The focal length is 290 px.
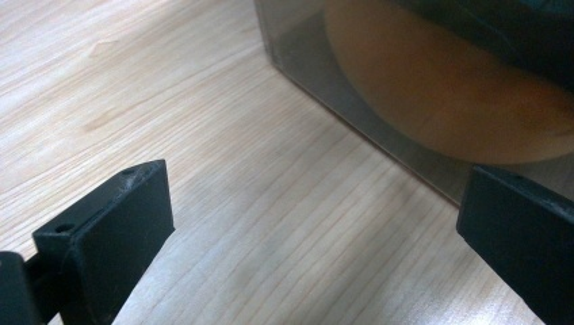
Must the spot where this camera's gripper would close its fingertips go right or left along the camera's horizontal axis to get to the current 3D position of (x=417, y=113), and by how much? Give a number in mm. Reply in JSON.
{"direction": "right", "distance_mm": 36}

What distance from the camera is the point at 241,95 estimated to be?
178 mm

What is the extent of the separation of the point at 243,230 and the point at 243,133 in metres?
0.055

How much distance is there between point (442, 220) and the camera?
0.138m

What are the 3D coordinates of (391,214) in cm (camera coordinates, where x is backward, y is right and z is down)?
(-14.0, 5.0, 2.5)

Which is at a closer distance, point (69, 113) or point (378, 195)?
point (378, 195)

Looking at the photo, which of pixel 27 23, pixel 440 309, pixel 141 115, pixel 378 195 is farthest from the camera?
pixel 27 23

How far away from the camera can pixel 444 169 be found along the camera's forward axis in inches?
4.49

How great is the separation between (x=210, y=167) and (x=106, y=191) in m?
0.087

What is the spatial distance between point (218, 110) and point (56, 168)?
92 mm

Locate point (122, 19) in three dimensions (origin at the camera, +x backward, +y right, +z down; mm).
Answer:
(-216, -122, -106)

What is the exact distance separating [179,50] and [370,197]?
15.6 cm

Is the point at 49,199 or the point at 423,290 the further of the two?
the point at 49,199

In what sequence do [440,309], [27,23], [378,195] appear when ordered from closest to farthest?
[440,309]
[378,195]
[27,23]

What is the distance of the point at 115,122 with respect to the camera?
0.559 feet

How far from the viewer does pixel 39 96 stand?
7.14 inches

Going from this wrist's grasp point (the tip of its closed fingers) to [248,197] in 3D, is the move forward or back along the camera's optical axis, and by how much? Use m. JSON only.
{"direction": "forward", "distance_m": 0.033}

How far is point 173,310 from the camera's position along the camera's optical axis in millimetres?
122

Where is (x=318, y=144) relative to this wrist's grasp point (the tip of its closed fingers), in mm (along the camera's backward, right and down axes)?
(-47, 8, -18)

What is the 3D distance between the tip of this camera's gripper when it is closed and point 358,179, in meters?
0.044

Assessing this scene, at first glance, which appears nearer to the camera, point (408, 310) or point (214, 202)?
point (408, 310)

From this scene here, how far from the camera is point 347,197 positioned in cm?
14.5

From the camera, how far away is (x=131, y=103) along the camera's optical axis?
17.7 cm

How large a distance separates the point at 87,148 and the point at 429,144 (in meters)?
0.173

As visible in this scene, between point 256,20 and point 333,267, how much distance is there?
174mm

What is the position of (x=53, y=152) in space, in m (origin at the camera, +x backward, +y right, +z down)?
(-0.162, -0.130, -0.006)

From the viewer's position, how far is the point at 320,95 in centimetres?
16.4
